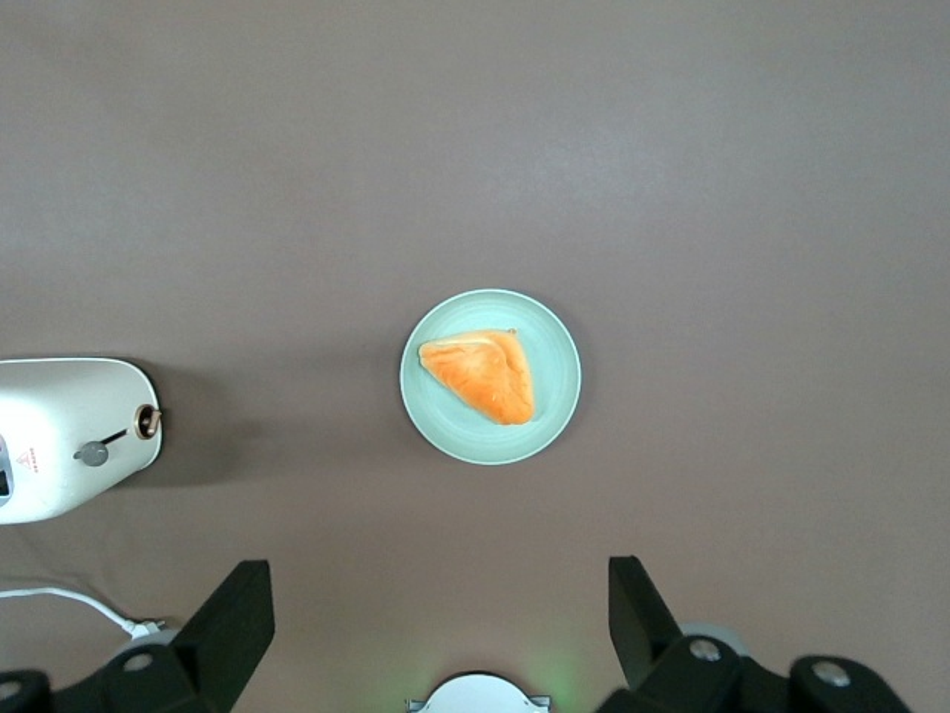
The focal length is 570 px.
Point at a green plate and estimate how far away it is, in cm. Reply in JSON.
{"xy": [453, 427], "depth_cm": 65.7}
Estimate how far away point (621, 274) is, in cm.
63.2
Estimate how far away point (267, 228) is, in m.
0.629
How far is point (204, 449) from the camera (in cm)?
68.0
